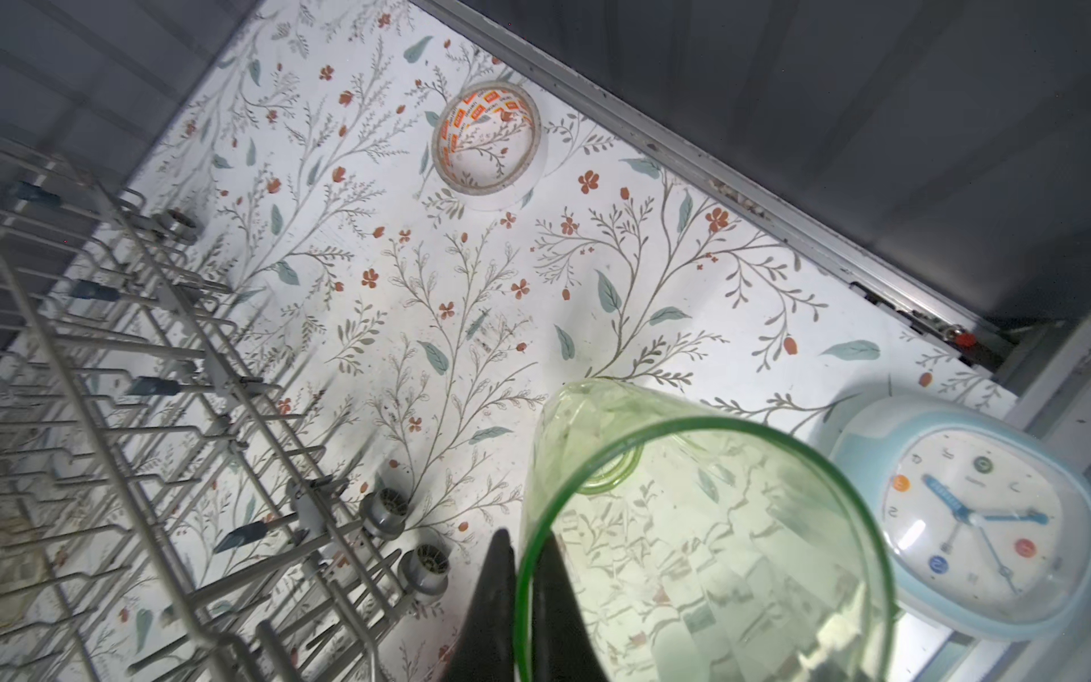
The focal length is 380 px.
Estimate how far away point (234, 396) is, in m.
0.248
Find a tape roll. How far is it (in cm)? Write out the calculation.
Pixel: (486, 136)
Edges: (455, 97), (527, 192)
Span in the image = √((527 − 455)² + (192 − 97)²) = 119 px
Real span ≈ 9.6 cm
Distance = focal length × real span ÷ span in the image = 380 × 9.6 ÷ 119 = 30.7 cm
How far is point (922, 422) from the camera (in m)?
0.191
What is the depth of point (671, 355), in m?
0.260
